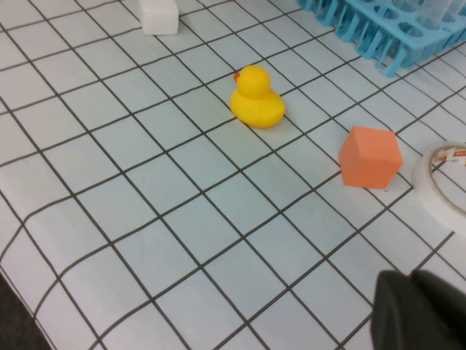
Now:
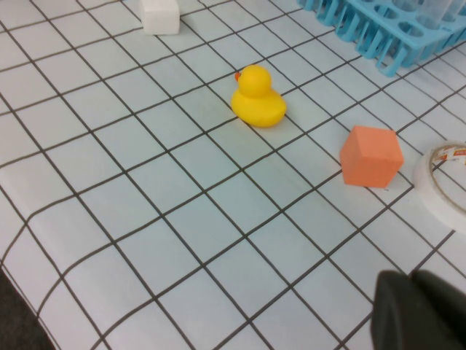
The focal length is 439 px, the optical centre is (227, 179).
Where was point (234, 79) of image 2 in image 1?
[233, 80]
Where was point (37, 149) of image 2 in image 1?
[34, 150]
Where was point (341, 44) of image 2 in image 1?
[340, 45]
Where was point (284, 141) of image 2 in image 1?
[283, 141]
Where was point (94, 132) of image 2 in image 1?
[92, 132]
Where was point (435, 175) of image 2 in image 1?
[434, 176]
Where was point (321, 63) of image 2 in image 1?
[320, 63]
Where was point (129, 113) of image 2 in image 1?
[128, 113]
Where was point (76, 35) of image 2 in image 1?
[74, 35]
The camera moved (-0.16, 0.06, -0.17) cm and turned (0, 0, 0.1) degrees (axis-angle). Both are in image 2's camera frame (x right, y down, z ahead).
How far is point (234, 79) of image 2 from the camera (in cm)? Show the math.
Match in image 1: (233, 80)
Lens distortion: small
Without the rotation = (233, 80) rotated by (0, 0, -0.1) degrees = (233, 80)
Shift in x = 233 - 234 = -1 px, too small to triangulate
Estimated depth ≈ 43.8 cm
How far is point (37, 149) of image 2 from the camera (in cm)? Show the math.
Match in image 1: (34, 150)
Lens distortion: small
Without the rotation = (34, 150) rotated by (0, 0, -0.1) degrees = (34, 150)
Shift in x = 34 - 37 = -3 px, too small to triangulate
Estimated depth ≈ 34.3 cm
